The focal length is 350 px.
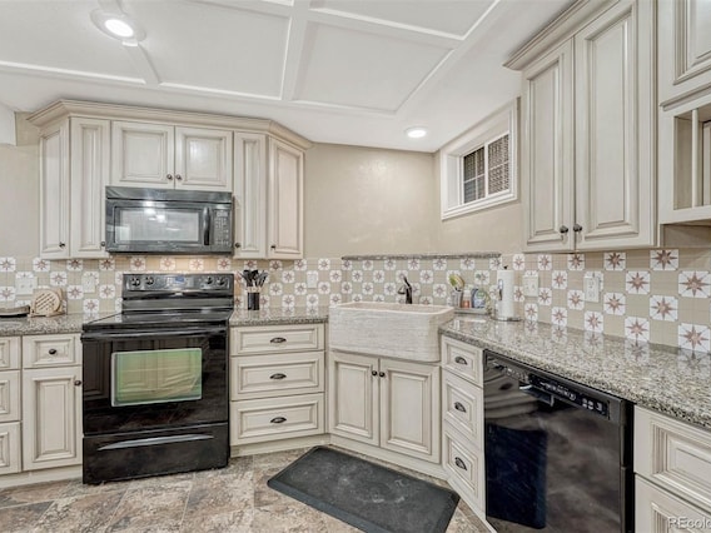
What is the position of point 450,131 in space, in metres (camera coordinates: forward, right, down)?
(2.67, 0.72, -1.03)

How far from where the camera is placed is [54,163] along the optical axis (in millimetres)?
2247

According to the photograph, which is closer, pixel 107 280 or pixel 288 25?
pixel 288 25

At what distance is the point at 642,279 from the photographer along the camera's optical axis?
151 cm

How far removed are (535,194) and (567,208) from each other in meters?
0.21

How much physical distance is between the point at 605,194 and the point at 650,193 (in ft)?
0.54

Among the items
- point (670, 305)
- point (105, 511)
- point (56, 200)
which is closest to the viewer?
point (670, 305)

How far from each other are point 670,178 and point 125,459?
2.80m

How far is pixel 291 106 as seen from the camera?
226 cm

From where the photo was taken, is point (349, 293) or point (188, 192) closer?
point (188, 192)

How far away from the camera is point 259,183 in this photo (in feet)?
8.15

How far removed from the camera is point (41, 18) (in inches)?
58.6

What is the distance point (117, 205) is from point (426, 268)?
2122mm

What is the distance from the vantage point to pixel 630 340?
1.52m

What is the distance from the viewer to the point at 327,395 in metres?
2.27

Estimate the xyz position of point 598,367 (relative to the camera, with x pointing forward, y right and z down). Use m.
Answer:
(1.14, 0.78, 0.33)

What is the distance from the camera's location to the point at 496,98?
2160mm

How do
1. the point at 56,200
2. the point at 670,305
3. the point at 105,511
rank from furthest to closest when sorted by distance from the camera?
the point at 56,200
the point at 105,511
the point at 670,305

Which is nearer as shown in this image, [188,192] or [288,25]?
[288,25]

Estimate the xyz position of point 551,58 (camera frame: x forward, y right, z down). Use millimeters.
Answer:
(1585, 880, -938)

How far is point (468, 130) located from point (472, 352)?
5.74 feet

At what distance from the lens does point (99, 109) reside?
217 cm

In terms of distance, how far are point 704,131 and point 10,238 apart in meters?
3.65
